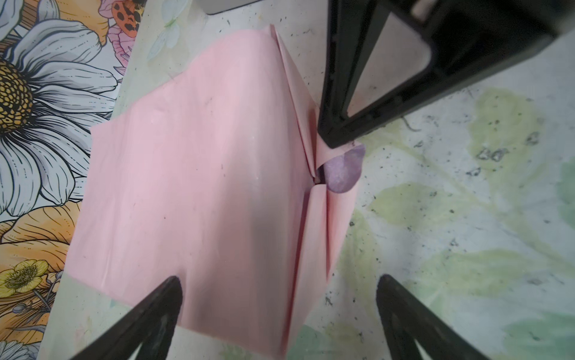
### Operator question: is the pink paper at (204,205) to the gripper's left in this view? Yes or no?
Yes

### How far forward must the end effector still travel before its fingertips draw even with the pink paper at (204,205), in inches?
~1.1 in

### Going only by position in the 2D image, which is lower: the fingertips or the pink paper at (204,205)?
The fingertips

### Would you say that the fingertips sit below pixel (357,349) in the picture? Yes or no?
No

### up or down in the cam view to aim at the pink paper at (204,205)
Up

